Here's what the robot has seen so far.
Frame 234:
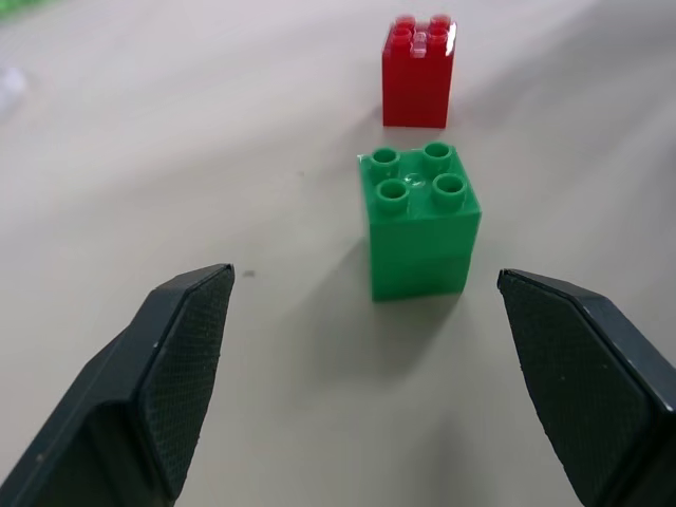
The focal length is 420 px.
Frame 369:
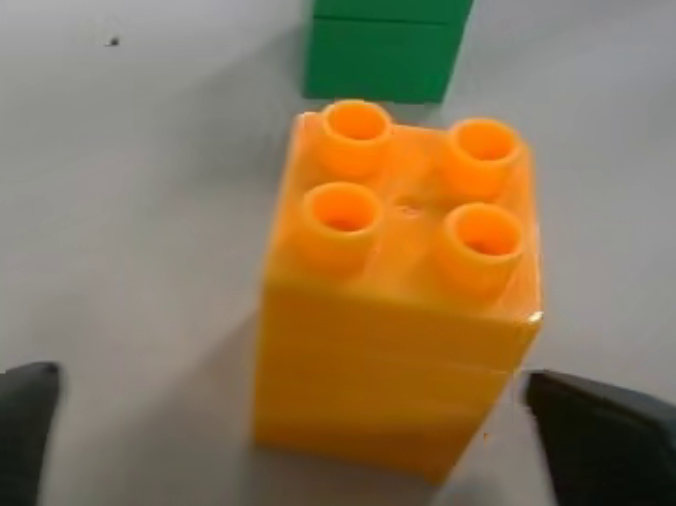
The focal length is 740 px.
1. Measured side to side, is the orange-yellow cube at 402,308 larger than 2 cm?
Yes.
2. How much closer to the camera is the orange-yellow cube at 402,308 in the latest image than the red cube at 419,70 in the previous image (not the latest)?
10.1 cm.
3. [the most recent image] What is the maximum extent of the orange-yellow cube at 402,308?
4.7 cm.
